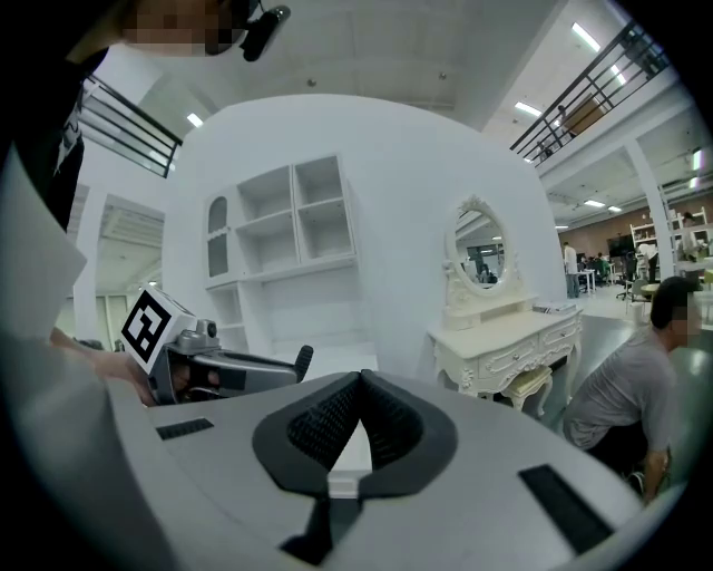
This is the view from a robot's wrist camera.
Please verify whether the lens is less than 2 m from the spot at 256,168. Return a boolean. True
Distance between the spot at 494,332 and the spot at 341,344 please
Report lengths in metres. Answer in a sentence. Going straight from the spot at 494,332 to the spot at 341,344 covers 0.909 m.
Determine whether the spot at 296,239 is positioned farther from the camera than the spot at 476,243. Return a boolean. False
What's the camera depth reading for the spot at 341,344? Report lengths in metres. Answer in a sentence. The z-distance from the camera to the spot at 341,344 is 1.073 m.
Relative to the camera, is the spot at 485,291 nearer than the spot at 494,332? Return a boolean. False
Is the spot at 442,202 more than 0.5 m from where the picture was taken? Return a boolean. True
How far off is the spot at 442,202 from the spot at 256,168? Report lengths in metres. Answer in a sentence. Between the spot at 256,168 and the spot at 442,202, the distance is 1.477 m.
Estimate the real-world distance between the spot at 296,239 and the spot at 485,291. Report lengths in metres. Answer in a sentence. The Euclidean distance from the spot at 296,239 to the spot at 485,291 measures 1.246 m.
